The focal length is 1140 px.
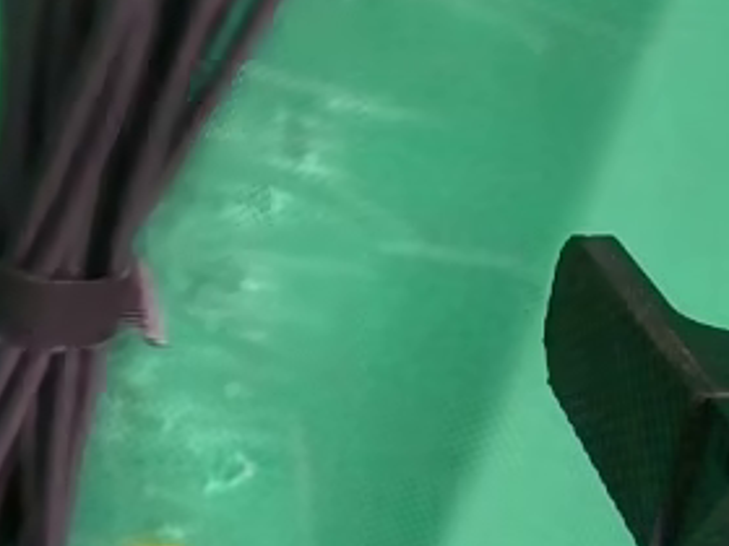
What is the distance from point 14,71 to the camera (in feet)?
0.546

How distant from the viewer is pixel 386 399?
0.661 feet

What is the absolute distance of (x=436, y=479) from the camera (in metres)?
0.207

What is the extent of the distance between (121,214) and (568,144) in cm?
7.5

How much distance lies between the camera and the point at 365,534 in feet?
0.680

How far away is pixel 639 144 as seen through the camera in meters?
0.198

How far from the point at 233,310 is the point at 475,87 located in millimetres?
54

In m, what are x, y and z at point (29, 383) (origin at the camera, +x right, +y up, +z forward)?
(-0.053, -0.018, 0.175)

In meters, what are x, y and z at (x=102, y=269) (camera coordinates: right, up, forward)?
(-0.041, 0.000, 0.175)

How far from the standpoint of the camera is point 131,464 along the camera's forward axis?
196mm

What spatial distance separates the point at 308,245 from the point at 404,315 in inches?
0.81

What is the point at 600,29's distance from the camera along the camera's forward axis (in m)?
0.192

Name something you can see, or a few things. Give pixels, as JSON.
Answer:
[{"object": "cable", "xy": [115, 214]}]

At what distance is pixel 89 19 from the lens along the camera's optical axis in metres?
0.165
